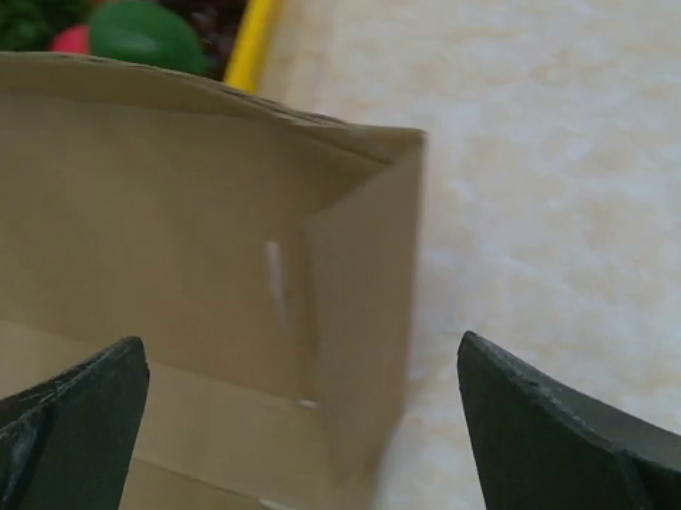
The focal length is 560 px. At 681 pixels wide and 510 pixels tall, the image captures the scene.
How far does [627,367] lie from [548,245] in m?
0.087

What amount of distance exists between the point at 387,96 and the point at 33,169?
274 millimetres

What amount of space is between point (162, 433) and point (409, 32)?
371 millimetres

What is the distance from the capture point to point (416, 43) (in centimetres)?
47.4

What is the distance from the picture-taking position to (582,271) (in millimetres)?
350

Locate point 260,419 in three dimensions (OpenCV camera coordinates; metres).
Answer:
(-0.047, 0.096, 0.324)

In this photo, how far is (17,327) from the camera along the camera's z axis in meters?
0.381

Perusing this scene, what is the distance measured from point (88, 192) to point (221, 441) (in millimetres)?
159

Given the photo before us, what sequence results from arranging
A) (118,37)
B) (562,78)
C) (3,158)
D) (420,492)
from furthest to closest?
(562,78), (118,37), (420,492), (3,158)

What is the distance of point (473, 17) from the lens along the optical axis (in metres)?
0.481

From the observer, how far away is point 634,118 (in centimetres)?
40.6

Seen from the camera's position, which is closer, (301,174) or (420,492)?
(301,174)

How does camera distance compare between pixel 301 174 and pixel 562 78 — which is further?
pixel 562 78

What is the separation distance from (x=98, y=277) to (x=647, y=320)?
0.315 meters

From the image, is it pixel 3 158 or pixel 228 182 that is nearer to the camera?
pixel 228 182

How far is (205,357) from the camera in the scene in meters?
0.327

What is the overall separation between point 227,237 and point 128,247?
0.063 metres

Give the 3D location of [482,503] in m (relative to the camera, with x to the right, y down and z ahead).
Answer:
(0.074, 0.129, 0.290)

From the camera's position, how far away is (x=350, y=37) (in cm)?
48.8

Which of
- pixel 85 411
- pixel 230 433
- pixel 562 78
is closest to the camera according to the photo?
pixel 85 411

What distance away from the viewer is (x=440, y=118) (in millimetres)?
428

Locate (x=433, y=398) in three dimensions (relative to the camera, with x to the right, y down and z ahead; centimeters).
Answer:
(5.3, 8.3, 32.1)

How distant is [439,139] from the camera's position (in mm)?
418
